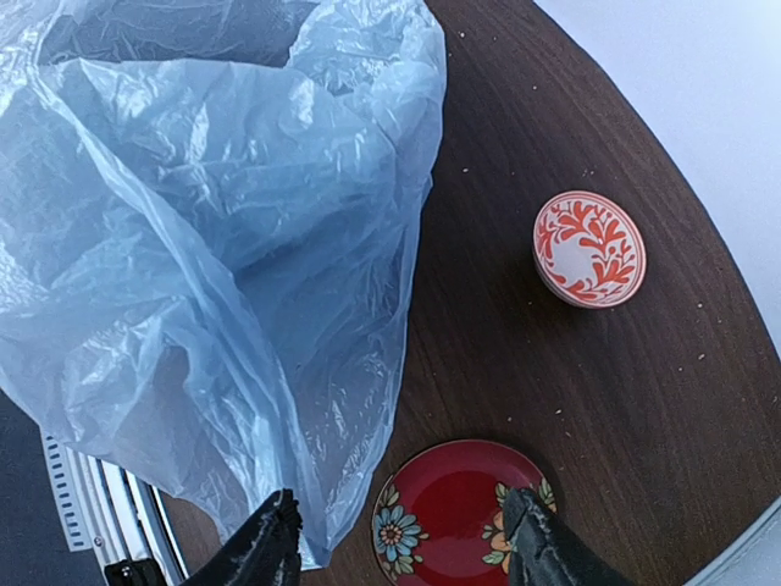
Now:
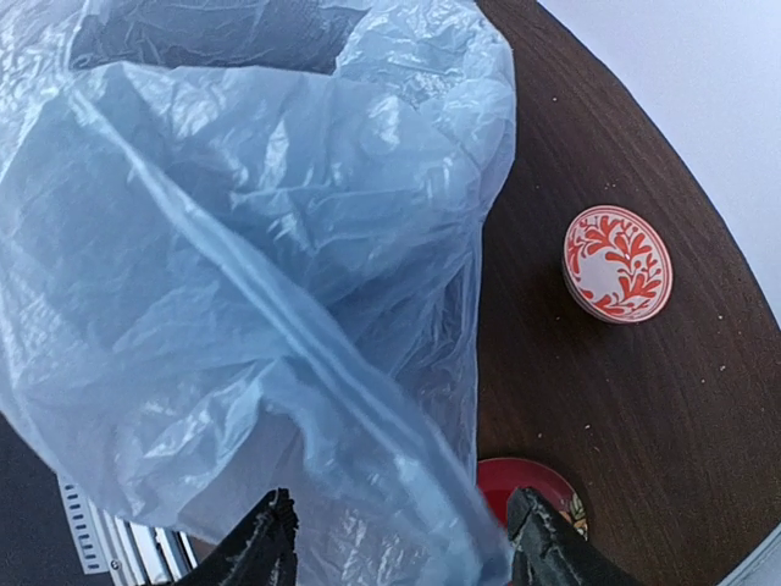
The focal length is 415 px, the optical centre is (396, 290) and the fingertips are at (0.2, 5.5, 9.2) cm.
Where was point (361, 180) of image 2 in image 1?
[276, 155]
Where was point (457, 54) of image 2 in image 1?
[397, 40]
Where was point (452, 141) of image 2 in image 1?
[364, 118]
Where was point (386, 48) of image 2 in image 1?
[334, 37]
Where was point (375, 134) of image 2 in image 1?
[293, 115]
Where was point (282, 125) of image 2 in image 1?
[204, 108]
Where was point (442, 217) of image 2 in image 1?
[352, 189]
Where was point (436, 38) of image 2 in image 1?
[377, 26]
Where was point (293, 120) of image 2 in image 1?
[216, 104]
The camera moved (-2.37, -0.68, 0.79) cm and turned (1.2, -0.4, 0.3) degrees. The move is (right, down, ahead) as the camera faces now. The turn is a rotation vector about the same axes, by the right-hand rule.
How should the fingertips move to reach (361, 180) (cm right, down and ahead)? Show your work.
Match in image 1: (276, 155)
Lens distortion: too large to triangulate
Depth by eye ≈ 10.0 cm
Right of the camera = (x - centre x) · depth / focal length = (361 - 396) · 10.0 / 415 = -0.8 cm
Down from the camera = (y - centre y) · depth / focal length = (180 - 290) · 10.0 / 415 = -2.7 cm
Offset = (right, down, depth) - fingertips = (-0.8, -2.7, 10.0) - (0.2, 5.5, 9.2) = (-1.0, -8.2, 0.8) cm
Would the fingertips close on that exact spot? no
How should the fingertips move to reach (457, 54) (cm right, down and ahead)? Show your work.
Match in image 1: (397, 40)
Lens distortion: too large to triangulate
Depth by eye ≈ 14.2 cm
Right of the camera ≈ 2.3 cm
Down from the camera ≈ -9.2 cm
Offset = (right, down, depth) - fingertips = (2.3, -9.2, 14.2) - (0.2, 5.5, 9.2) = (2.1, -14.7, 5.0) cm
Would the fingertips close on that exact spot? no
